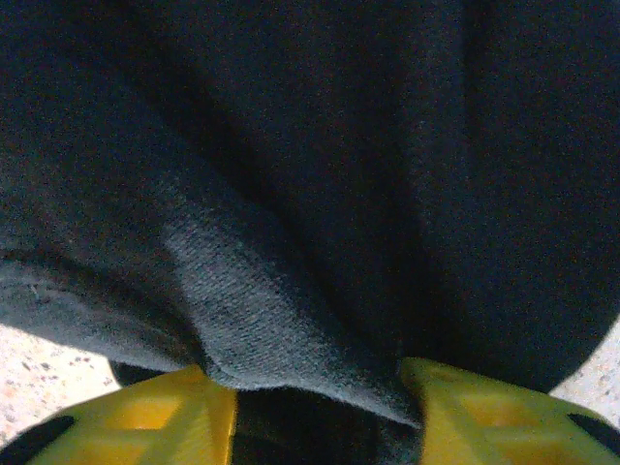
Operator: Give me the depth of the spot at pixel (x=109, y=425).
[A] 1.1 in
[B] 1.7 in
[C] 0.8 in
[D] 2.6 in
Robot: D
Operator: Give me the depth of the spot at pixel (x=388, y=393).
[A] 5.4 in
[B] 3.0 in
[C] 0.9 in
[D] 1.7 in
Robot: B
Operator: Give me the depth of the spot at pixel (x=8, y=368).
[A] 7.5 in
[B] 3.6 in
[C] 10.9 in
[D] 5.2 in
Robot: D
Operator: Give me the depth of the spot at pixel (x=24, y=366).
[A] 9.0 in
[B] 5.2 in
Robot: B
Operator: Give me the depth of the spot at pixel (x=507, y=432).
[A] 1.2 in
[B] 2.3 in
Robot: B
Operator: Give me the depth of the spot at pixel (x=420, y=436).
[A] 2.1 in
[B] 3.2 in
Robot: B
